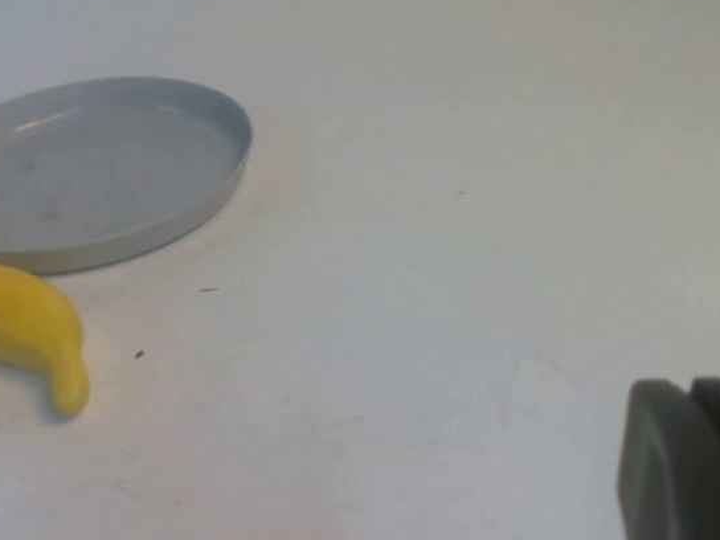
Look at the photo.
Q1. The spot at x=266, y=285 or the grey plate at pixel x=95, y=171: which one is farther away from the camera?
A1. The grey plate at pixel x=95, y=171 is the more distant one.

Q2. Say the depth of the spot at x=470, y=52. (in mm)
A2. 610 millimetres, roughly.

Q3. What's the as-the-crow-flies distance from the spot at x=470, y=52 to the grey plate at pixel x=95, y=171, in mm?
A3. About 292 millimetres.

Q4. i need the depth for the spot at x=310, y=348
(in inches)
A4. Approximately 13.8 inches.

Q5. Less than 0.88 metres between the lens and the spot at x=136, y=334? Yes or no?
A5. Yes

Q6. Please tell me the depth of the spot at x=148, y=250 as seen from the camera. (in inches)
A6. Roughly 16.4 inches.

